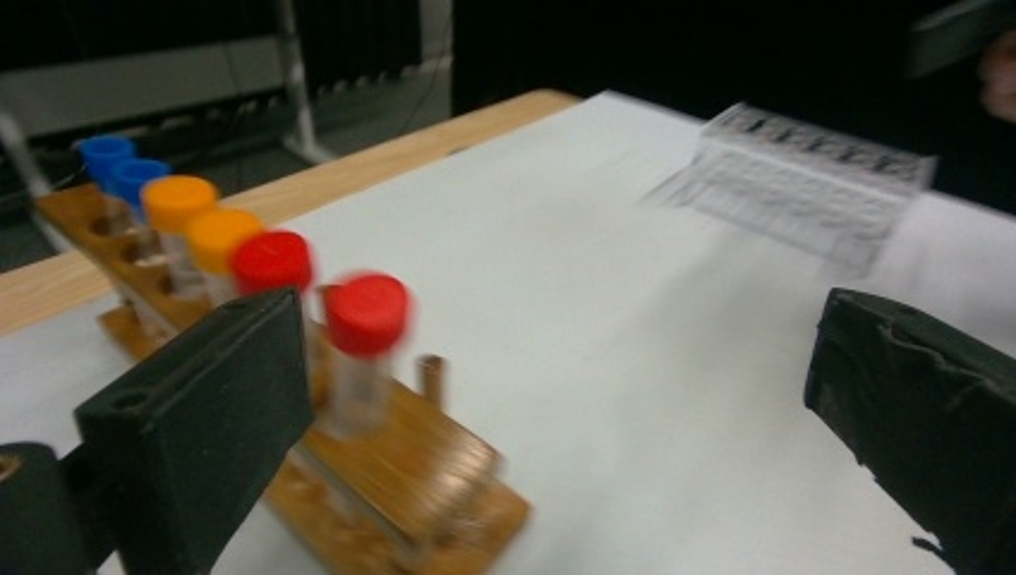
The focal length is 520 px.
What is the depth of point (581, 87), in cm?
135.0
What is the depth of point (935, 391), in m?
0.065
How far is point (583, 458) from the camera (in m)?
0.245
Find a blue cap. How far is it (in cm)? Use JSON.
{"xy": [132, 173], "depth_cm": 18.7}
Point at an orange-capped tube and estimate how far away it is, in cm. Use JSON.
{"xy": [178, 197], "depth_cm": 16.6}
